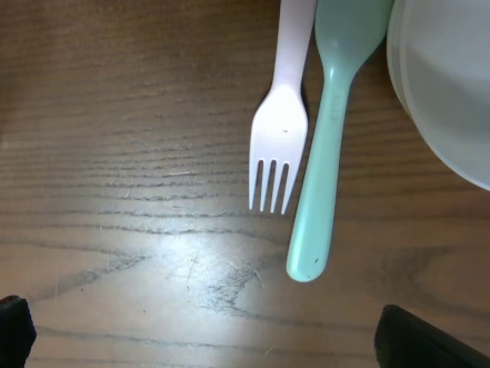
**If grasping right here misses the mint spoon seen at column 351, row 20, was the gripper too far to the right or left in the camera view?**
left

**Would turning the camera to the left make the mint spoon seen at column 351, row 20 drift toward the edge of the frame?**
yes

